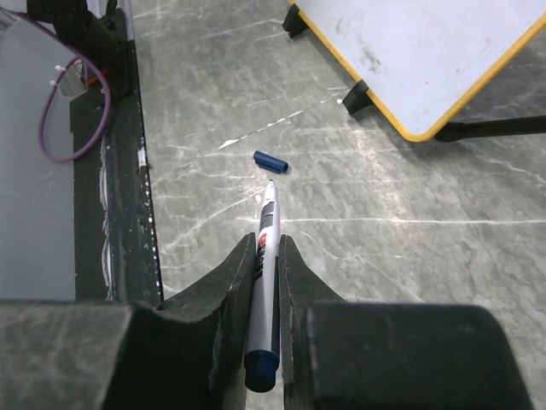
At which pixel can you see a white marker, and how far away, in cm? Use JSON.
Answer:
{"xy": [266, 273], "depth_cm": 12.3}

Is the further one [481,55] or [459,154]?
[459,154]

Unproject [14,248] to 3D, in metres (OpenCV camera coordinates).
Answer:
(-0.371, 0.063, 0.465)

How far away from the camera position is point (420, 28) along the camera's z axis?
11.67 inches

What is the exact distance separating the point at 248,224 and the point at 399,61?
0.720 ft

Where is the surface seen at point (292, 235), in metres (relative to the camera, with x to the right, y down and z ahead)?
(0.013, 0.033, 0.343)

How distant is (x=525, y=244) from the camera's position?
0.28m

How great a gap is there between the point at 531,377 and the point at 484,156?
183 millimetres

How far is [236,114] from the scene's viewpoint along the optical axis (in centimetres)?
42.0

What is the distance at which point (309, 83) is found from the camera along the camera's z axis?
0.40 meters

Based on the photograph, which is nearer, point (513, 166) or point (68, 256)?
point (513, 166)

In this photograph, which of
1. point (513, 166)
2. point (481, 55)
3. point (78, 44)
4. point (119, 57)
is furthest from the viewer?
point (119, 57)

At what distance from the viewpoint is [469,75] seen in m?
0.27

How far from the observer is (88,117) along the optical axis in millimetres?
506

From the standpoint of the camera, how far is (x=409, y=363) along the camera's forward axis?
0.03 metres

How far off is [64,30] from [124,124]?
0.461ft

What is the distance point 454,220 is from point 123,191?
0.39m

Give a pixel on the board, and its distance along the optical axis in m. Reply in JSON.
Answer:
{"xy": [426, 51], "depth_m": 0.293}

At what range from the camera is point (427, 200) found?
31.1cm

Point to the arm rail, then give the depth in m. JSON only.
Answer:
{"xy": [111, 171], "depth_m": 0.454}
